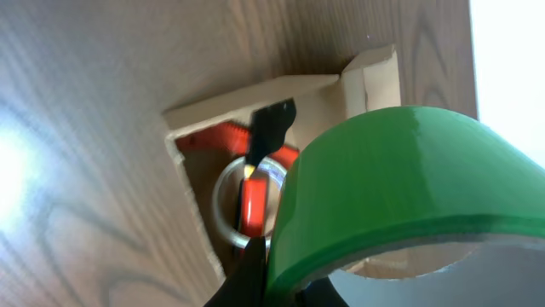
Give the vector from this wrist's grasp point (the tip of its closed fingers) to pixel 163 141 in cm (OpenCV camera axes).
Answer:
(-10.8, -4.6, 17.5)

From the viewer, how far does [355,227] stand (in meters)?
0.060

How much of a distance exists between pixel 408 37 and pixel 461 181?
0.378 m

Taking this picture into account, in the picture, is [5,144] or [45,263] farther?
[45,263]

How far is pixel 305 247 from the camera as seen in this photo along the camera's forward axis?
6.4 centimetres

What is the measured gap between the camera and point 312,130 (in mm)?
301

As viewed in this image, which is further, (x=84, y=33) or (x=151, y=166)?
(x=151, y=166)

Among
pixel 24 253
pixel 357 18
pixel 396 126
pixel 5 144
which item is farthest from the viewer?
pixel 357 18

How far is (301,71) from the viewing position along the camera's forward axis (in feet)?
1.032

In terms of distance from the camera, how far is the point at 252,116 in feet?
0.933

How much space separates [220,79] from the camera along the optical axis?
0.275 m

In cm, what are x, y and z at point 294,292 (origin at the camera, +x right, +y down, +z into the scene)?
(0.4, 3.1, 6.2)

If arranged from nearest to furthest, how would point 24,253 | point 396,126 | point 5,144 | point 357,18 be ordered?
point 396,126
point 5,144
point 24,253
point 357,18

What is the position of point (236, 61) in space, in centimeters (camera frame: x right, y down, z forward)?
(-3.9, -9.2, 27.7)

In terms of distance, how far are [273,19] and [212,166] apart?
0.541 feet

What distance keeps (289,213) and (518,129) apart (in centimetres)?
52.8

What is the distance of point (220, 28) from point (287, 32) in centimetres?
7.3

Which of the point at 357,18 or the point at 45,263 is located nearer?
the point at 45,263

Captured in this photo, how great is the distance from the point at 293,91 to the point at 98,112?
0.174m

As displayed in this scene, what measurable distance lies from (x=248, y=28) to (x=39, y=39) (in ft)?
0.556

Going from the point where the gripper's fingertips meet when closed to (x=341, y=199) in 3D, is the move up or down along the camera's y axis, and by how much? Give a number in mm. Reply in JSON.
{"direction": "up", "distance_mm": 22}

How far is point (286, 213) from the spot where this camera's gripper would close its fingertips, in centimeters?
2.1

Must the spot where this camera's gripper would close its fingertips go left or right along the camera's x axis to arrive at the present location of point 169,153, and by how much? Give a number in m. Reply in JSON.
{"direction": "left", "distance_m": 0.104}

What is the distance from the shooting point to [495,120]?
461mm

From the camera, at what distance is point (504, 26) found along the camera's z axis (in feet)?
1.255

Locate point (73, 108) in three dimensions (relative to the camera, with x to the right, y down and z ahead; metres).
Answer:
(-0.169, -0.038, 0.230)

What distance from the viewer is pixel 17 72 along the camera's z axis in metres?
0.208
